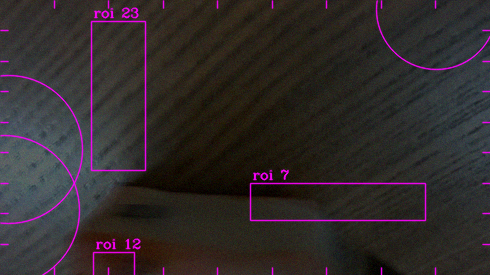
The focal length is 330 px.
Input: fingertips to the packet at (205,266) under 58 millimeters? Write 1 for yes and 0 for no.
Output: 1
